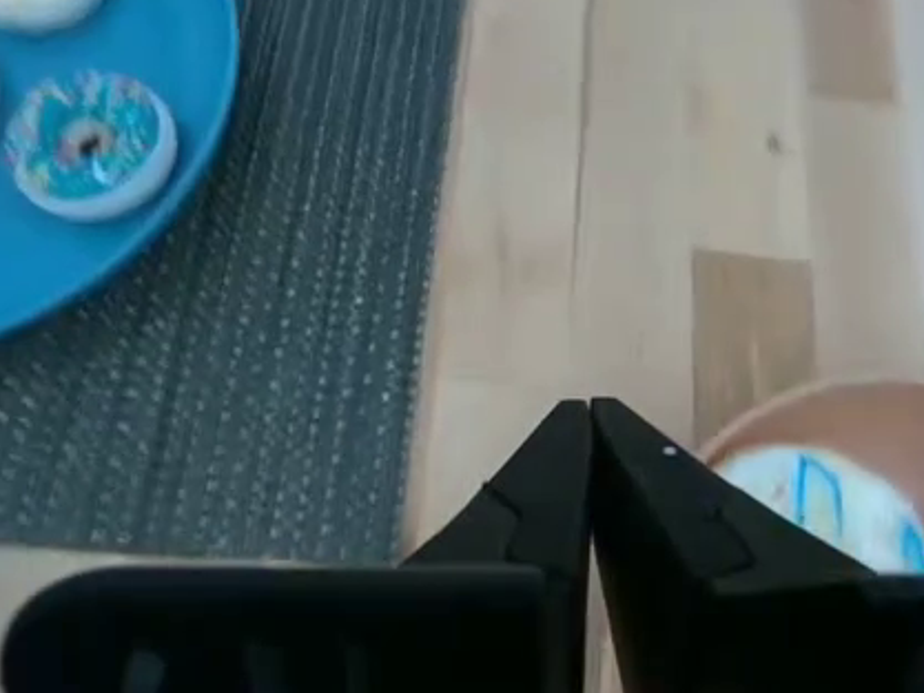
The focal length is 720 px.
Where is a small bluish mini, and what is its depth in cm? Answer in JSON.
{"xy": [91, 136], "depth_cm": 22.5}
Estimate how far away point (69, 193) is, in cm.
22.0
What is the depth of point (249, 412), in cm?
23.4
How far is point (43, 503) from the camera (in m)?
0.215
